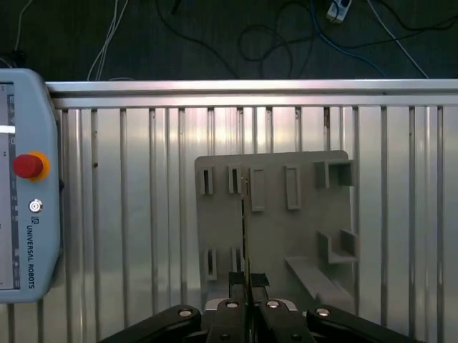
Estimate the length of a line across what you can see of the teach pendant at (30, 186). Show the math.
True size ≈ 29.1 cm
Opposite edges: (30, 70), (30, 301)
Size in the image = 301 - 70 = 231 px
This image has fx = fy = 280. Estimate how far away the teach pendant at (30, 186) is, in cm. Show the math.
Distance from the camera = focal length × true size / size in the image = 280 × 29.1 / 231 = 35.3 cm
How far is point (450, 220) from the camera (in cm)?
38.9
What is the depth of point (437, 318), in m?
0.39
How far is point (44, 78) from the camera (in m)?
1.22
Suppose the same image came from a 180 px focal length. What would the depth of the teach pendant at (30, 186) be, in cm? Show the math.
Distance from the camera = focal length × true size / size in the image = 180 × 29.1 / 231 = 22.7 cm
